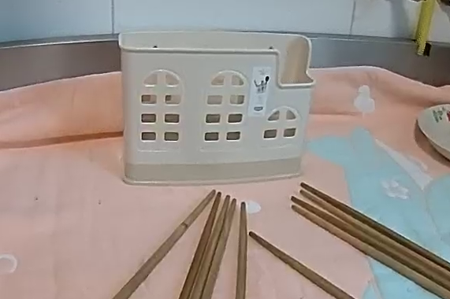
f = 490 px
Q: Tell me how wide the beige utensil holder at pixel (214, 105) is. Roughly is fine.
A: Approximately 19 centimeters
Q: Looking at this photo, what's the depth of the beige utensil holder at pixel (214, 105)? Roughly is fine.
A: Approximately 46 centimeters
